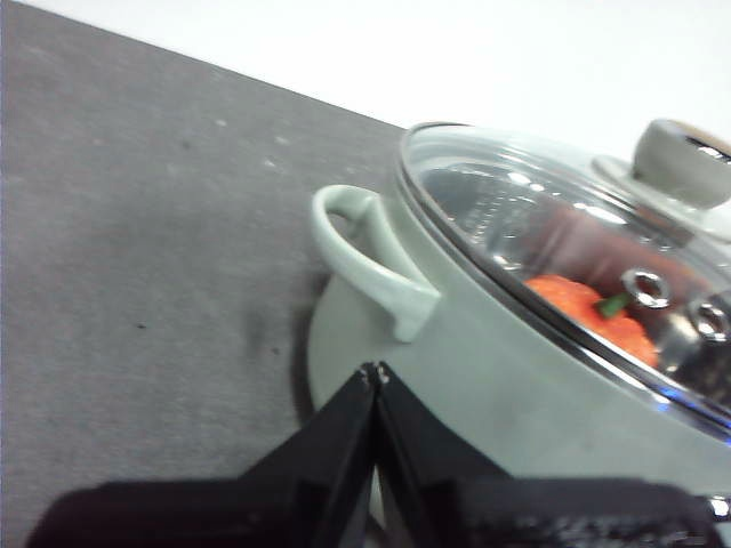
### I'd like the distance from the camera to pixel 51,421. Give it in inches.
8.6 in.

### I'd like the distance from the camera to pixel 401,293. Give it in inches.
7.1 in.

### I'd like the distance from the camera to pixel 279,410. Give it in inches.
10.6 in.

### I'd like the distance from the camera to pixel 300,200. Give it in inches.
18.3 in.

